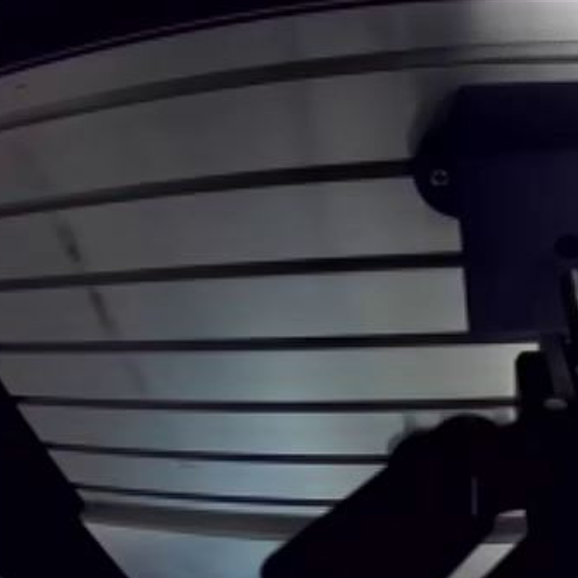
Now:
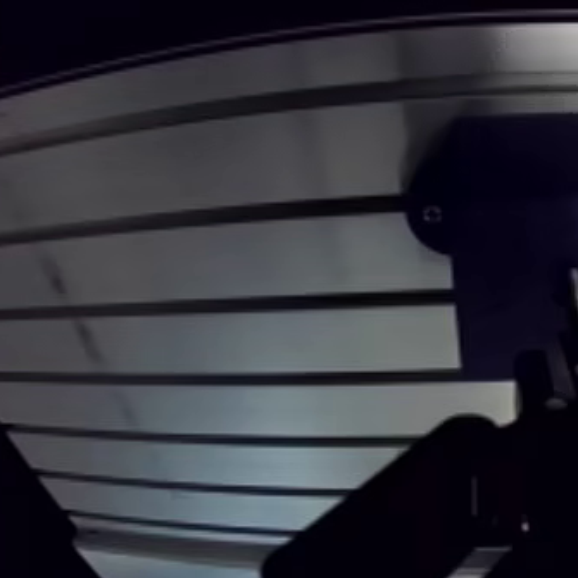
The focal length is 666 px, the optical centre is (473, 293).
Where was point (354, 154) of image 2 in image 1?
[364, 121]
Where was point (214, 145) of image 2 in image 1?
[230, 113]
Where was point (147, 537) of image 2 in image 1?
[154, 509]
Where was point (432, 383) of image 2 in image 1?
[437, 347]
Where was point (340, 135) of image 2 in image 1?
[351, 103]
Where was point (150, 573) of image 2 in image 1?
[157, 546]
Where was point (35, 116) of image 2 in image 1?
[55, 87]
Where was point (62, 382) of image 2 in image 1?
[74, 351]
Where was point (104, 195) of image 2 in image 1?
[121, 163]
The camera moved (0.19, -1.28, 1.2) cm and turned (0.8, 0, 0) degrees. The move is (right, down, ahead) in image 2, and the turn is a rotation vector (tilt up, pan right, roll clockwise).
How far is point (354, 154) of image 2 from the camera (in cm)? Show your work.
Match in image 1: (364, 121)
Lens distortion: too large to triangulate
Estimated depth ≈ 26.3 cm
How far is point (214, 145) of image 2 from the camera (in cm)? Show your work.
Match in image 1: (230, 113)
Lens distortion: too large to triangulate
Estimated depth ≈ 25.9 cm
